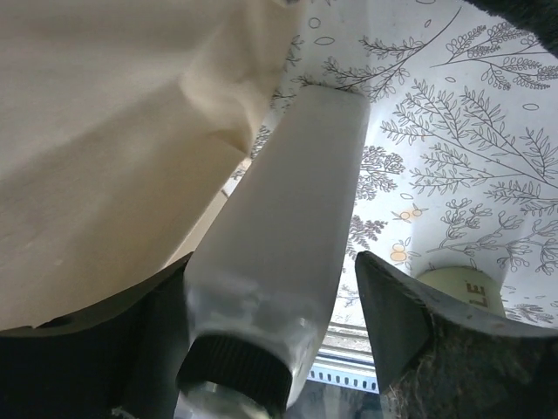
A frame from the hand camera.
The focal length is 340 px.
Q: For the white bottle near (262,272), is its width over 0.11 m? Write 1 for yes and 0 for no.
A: 0
